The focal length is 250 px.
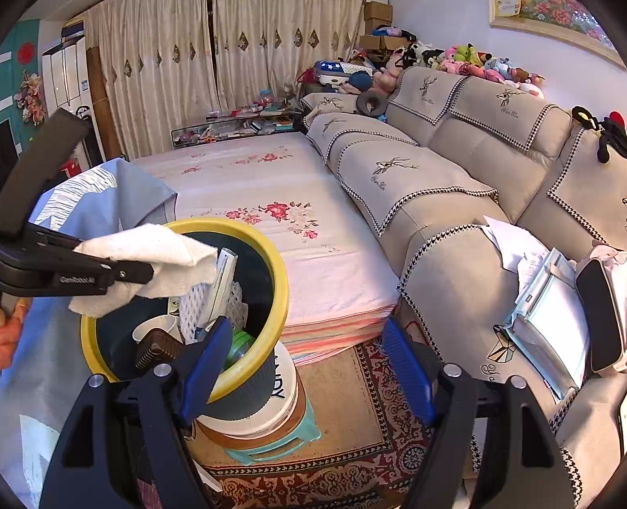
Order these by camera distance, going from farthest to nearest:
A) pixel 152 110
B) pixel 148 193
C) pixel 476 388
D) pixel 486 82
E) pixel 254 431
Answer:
1. pixel 152 110
2. pixel 486 82
3. pixel 148 193
4. pixel 254 431
5. pixel 476 388

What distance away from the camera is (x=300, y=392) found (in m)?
0.428

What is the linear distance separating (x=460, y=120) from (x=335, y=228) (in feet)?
3.094

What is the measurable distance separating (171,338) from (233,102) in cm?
275.1

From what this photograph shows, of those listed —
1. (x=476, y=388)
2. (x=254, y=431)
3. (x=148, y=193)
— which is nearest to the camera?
(x=476, y=388)

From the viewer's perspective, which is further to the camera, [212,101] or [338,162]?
[212,101]

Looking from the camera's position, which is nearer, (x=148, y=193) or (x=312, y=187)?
(x=148, y=193)

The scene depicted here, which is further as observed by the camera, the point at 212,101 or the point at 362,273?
the point at 212,101

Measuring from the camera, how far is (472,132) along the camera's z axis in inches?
38.04

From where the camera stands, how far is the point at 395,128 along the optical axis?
4.943ft

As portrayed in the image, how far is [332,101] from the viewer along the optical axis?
1.662m

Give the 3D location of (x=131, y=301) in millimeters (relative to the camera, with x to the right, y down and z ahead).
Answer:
(-238, 62, 259)

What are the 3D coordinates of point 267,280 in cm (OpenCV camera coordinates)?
(-5.2, 2.9, 27.8)

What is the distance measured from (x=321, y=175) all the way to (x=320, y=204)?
33.5cm

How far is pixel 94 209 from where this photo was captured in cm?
24.7

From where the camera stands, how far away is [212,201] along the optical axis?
1232 mm

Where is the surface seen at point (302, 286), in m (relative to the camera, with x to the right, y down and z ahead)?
(-0.036, 0.105, 0.828)

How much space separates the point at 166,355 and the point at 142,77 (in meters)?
2.866

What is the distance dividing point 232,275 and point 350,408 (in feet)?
2.193

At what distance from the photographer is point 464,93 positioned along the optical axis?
983 millimetres

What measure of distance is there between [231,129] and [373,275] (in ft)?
6.655

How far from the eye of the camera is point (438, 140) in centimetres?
119.6

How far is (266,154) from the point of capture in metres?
1.727
